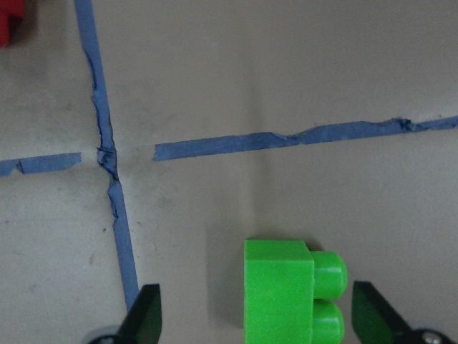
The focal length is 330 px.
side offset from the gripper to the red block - 13.5 centimetres left
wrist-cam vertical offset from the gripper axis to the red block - 13.9 centimetres up
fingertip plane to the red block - 3.7 centimetres
